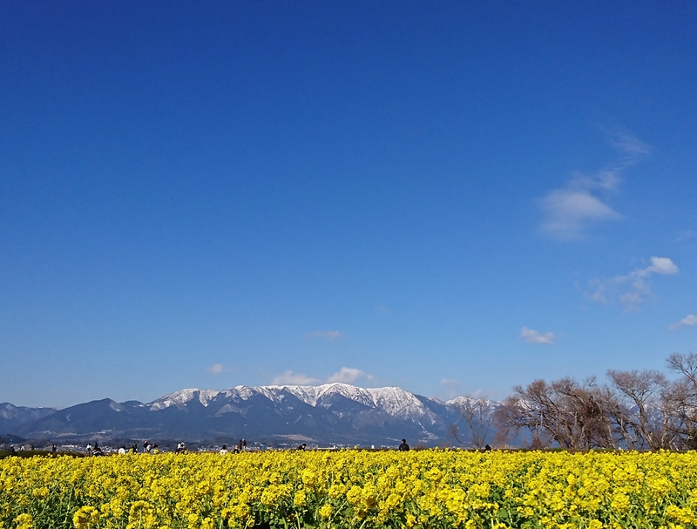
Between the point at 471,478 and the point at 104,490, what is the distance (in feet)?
22.8

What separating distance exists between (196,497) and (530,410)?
71389 millimetres

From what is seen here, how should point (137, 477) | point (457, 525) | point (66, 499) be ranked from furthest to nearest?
point (137, 477)
point (66, 499)
point (457, 525)

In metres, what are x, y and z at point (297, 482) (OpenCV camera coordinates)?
(-0.97, 4.15, 11.13)

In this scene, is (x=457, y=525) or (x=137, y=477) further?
(x=137, y=477)

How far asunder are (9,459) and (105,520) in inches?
499

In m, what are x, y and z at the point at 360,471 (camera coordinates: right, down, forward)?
(0.30, 5.27, 14.91)

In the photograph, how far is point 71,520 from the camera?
9.59m

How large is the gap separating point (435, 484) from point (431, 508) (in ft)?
3.76

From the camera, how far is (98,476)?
13586 millimetres

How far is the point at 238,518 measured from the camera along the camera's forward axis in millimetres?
6742

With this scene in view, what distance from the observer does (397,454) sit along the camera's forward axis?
20656 mm

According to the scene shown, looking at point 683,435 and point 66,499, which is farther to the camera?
point 683,435

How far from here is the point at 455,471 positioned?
14.6m

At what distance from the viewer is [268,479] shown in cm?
1013

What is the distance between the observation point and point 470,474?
10828 millimetres

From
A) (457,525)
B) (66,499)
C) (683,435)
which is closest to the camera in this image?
(457,525)

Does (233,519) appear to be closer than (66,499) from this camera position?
Yes

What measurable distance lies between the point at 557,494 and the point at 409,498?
1918 millimetres

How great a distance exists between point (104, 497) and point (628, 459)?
1403 cm

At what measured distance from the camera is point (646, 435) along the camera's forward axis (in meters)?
63.2

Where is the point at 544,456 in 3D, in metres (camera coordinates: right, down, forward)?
(6.80, 6.64, 20.20)

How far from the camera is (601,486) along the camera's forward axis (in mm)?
8578
